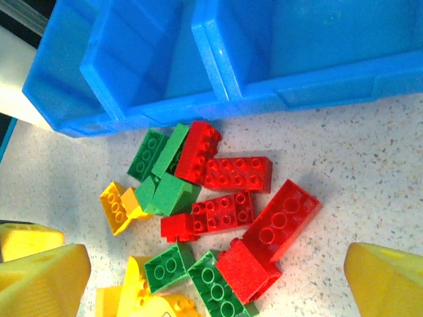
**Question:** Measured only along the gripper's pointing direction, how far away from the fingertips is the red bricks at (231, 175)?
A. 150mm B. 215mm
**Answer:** A

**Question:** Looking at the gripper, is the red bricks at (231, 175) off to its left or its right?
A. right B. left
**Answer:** A

